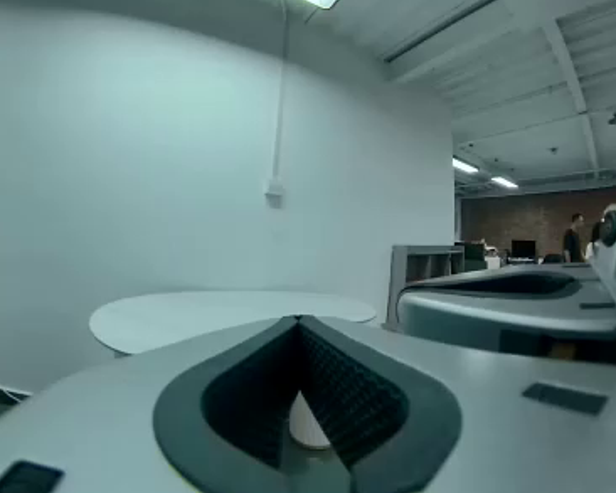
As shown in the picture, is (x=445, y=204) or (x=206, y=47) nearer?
(x=206, y=47)

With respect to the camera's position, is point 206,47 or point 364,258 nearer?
point 206,47

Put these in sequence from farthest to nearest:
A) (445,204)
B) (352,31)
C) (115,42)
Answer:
1. (445,204)
2. (352,31)
3. (115,42)

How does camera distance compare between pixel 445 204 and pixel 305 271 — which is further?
pixel 445 204

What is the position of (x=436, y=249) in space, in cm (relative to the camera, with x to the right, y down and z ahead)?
(105.6, 5.4, 200.8)

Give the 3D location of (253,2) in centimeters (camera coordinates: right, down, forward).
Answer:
(-33.7, -154.0, 113.4)

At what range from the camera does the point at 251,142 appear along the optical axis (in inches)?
50.20

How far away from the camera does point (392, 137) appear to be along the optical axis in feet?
5.968

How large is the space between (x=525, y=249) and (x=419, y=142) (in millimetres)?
4923

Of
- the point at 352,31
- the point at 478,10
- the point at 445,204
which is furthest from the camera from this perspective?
the point at 445,204

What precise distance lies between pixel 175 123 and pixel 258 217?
656 millimetres

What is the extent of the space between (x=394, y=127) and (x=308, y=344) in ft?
6.878

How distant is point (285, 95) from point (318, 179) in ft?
1.833

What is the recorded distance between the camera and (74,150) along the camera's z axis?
846mm

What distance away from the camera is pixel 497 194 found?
205.89 inches

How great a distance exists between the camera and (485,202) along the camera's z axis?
5.564 meters

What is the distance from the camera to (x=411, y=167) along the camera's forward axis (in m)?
1.955

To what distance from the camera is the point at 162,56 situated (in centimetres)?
95.9

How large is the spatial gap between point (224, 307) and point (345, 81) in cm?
163.1

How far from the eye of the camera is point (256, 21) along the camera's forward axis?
1170mm

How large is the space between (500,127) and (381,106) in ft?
7.066

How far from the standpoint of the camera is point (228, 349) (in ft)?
0.288

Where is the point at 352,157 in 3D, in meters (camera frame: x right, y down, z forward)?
(0.308, -0.595, 1.631)
